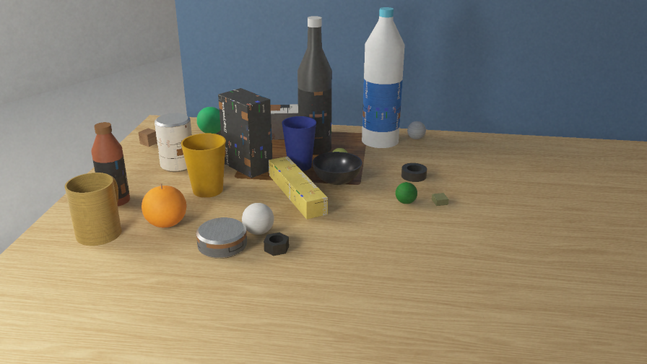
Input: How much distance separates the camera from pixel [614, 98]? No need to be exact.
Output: 6 ft
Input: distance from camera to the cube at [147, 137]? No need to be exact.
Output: 5 ft
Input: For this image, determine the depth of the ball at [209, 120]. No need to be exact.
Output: 5 ft
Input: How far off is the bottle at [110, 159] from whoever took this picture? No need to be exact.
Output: 4 ft
